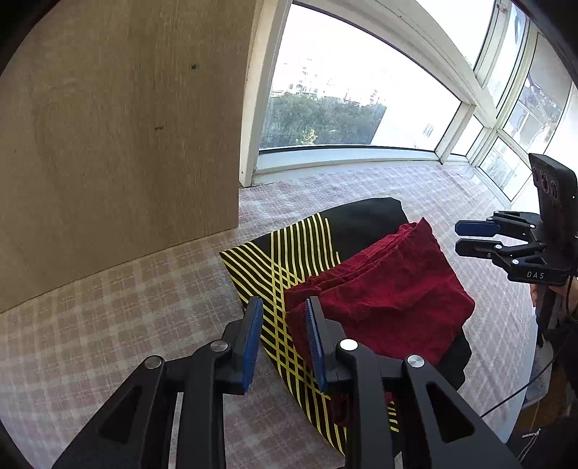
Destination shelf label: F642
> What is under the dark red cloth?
A black and yellow striped cloth
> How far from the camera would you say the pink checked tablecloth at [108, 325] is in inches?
Somewhere near 7.3 in.
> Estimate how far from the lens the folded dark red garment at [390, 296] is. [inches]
The folded dark red garment at [390, 296] sits about 7.2 in away.
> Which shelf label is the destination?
The destination shelf label is F642.
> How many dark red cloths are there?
One
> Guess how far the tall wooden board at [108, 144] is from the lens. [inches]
About 5.5 in from the camera.
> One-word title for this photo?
Folding
